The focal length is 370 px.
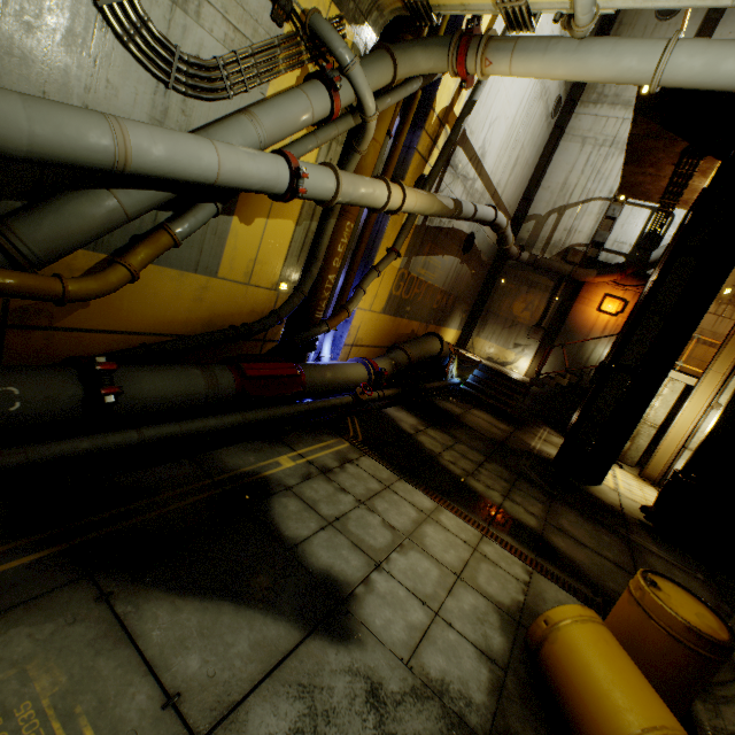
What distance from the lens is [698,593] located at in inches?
247

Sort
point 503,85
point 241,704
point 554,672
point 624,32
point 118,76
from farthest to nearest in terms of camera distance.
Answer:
point 624,32, point 503,85, point 118,76, point 554,672, point 241,704

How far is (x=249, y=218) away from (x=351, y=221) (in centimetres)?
236

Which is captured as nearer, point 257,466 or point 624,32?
point 257,466

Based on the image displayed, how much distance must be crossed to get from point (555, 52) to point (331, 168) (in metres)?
3.60

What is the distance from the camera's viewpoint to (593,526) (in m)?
7.22

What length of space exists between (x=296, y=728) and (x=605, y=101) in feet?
67.7

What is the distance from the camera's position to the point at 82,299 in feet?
12.3

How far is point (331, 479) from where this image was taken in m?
5.39

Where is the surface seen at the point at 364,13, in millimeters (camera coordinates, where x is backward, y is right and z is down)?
(-6086, -48, -5867)

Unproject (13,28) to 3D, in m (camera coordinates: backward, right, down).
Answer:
(-3.33, -3.21, -3.08)

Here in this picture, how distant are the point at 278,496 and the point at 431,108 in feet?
29.6

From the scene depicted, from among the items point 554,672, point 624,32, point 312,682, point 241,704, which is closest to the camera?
point 241,704

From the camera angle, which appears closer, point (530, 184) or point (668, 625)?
point (668, 625)

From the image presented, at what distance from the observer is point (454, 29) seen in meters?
8.24

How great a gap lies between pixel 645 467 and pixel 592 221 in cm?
981

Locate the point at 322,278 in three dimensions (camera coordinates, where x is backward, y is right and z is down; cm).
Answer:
(-783, -97, -190)

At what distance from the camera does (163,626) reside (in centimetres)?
275

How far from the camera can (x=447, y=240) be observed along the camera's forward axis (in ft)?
40.2

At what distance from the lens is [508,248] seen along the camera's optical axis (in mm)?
13953

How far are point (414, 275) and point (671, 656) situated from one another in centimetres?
994

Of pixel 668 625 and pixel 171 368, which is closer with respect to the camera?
pixel 668 625

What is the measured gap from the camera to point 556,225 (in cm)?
1578
